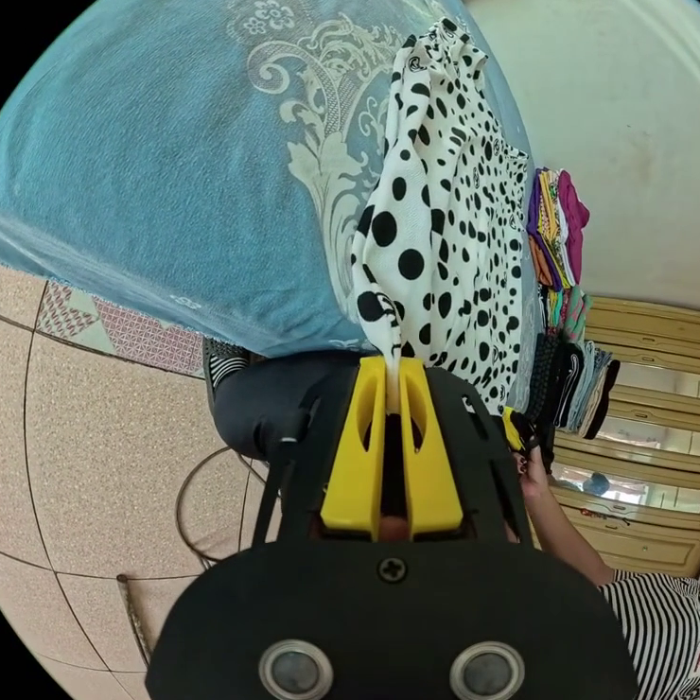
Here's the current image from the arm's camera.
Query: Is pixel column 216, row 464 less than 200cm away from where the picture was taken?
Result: yes
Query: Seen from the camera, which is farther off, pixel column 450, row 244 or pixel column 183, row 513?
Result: pixel column 183, row 513
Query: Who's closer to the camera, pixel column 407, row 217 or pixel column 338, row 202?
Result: pixel column 338, row 202
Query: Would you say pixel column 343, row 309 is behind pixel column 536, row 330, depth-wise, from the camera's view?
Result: no
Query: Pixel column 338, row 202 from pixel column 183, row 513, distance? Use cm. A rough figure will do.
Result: around 89cm
